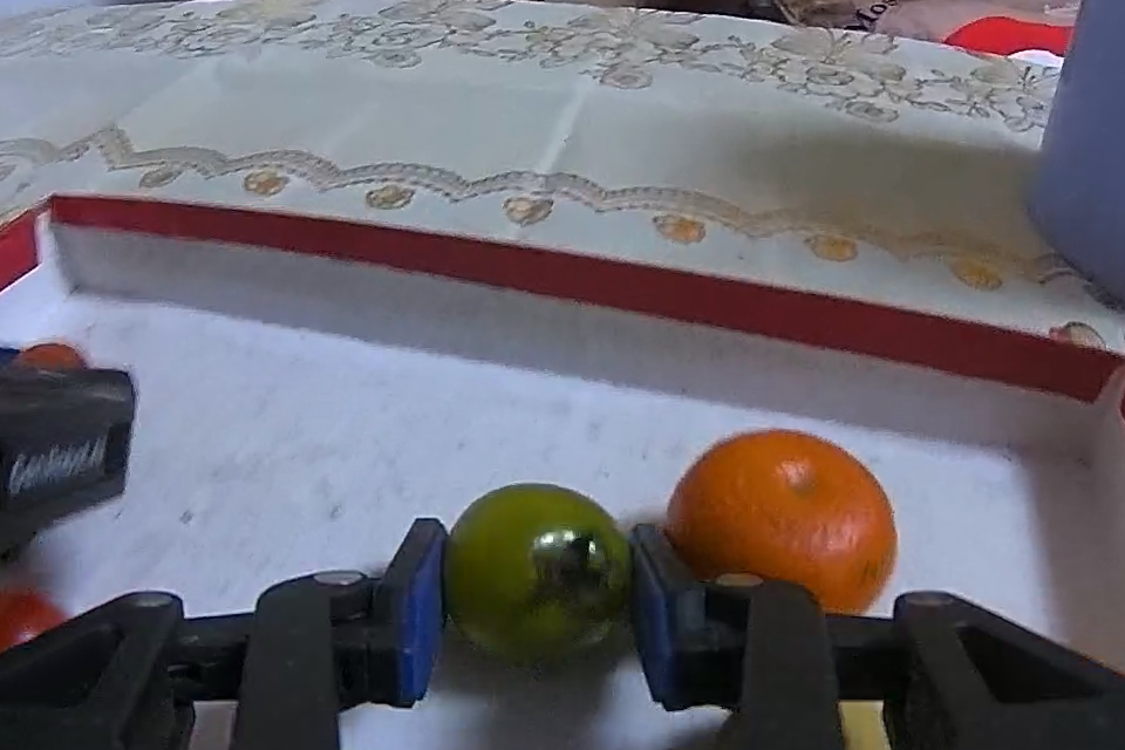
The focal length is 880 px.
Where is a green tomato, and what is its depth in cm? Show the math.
Pixel: (539, 566)
Endpoints: (537, 484), (537, 663)
Size in the image = 663 - 484 = 179 px
Actual size ≈ 2.8 cm
Distance from the camera = focal length · actual size / size in the image = 880 · 2.8 / 179 = 13.8 cm
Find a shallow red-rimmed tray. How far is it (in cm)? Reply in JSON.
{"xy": [338, 381], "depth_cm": 22.4}
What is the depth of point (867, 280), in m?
0.27
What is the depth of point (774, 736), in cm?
6.5
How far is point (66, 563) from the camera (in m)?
0.17
